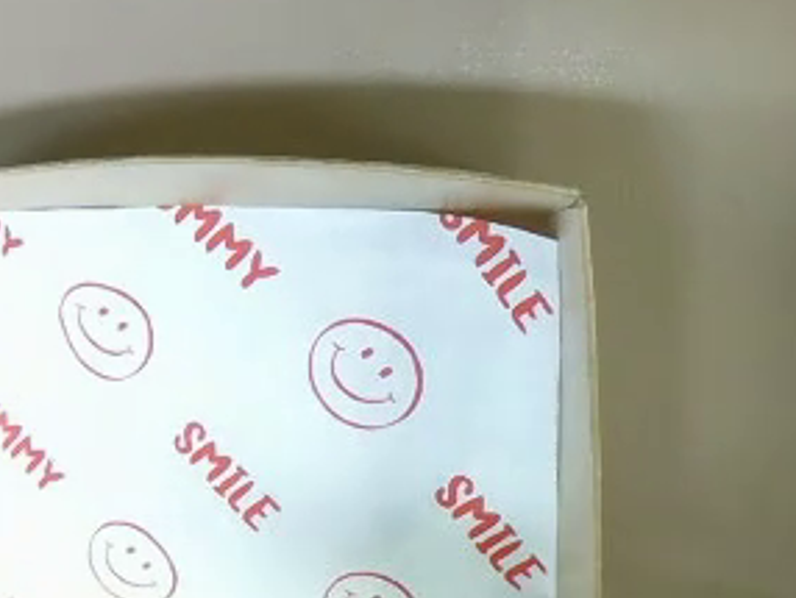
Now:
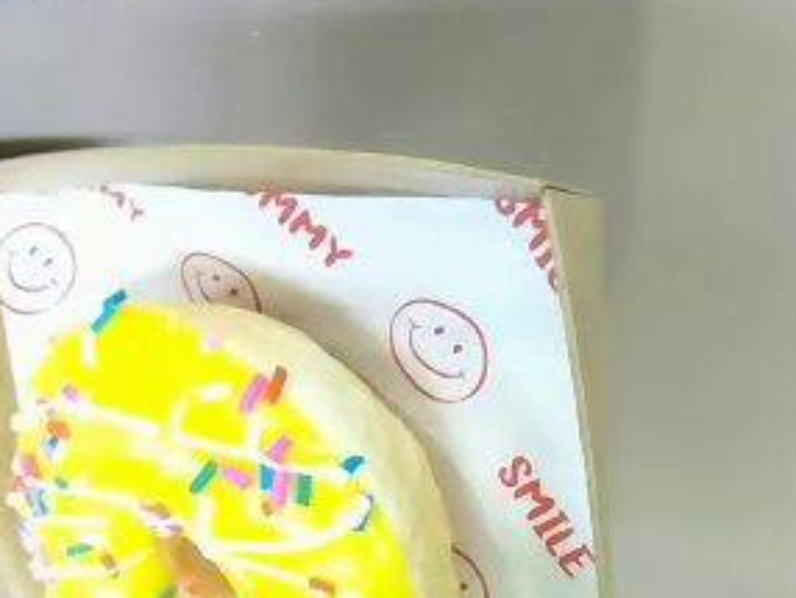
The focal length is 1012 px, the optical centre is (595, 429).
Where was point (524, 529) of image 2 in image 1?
moved
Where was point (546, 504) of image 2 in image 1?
moved
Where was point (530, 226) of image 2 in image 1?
moved
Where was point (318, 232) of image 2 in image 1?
moved
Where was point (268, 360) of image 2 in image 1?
moved
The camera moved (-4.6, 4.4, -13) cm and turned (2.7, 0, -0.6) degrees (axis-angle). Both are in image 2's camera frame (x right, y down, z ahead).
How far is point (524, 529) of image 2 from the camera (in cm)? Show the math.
Same point in image 1: it moved, so can't triangulate
Estimated depth ≈ 15.8 cm
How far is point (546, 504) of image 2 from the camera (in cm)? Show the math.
Same point in image 1: it moved, so can't triangulate
Estimated depth ≈ 15.5 cm
